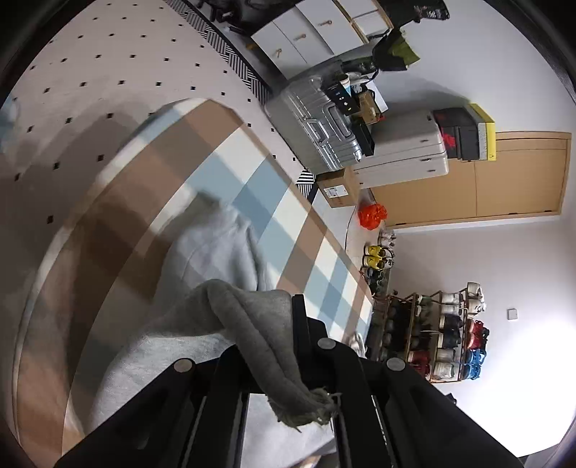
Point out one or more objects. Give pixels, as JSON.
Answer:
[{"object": "checked blanket", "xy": [252, 169]}]

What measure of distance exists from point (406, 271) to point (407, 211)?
53.5cm

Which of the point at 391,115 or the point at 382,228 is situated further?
the point at 382,228

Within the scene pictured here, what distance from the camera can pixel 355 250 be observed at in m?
1.499

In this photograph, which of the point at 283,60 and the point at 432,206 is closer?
the point at 283,60

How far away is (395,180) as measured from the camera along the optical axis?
3.624 ft

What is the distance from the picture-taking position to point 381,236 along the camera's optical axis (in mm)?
1857

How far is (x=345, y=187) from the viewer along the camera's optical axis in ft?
3.621

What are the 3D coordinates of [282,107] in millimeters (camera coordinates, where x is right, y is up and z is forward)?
(-35, 574, 818)

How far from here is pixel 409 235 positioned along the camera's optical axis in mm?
1946

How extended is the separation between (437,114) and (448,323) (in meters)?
1.255

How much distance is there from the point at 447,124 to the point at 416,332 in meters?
1.293

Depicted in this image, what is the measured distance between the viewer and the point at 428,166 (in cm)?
93.5

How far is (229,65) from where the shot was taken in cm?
78.5

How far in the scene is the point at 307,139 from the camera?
0.908m

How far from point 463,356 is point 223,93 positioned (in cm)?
189.0

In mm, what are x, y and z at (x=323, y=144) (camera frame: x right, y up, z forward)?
(145, 431, 900)

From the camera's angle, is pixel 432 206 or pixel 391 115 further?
pixel 432 206
